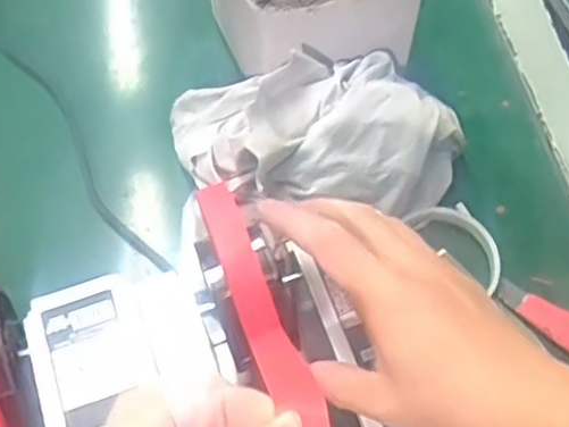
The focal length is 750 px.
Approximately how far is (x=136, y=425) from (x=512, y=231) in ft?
1.327

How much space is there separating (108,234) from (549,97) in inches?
14.35

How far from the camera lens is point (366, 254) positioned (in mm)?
302

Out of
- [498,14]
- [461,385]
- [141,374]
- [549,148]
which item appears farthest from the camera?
[498,14]

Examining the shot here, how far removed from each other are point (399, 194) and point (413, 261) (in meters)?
0.219

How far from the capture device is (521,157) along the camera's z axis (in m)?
0.580

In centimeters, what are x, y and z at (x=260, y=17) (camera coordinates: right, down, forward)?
(-1.6, -13.4, 51.1)

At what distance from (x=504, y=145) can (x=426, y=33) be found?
5.04 inches

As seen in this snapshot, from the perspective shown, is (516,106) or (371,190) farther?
(516,106)

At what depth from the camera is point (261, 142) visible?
47.6 cm

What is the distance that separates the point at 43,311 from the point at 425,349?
19.1 cm

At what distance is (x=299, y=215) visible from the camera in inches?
12.42

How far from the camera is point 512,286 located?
1.717 ft

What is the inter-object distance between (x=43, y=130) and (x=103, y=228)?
9.9 centimetres

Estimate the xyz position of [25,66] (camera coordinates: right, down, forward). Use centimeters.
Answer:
(-20.8, -11.8, 60.6)

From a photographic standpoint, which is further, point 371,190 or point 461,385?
point 371,190

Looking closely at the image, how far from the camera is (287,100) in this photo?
1.645ft

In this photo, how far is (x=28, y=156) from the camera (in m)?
0.570

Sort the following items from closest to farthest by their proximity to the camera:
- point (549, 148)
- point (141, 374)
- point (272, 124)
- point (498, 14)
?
1. point (141, 374)
2. point (272, 124)
3. point (549, 148)
4. point (498, 14)

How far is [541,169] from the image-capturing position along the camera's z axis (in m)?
0.574

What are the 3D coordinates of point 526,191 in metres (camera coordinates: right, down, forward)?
(0.185, -0.017, 0.566)

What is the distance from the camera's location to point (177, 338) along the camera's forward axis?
1.201 ft

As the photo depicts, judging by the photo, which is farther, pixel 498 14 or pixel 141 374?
pixel 498 14
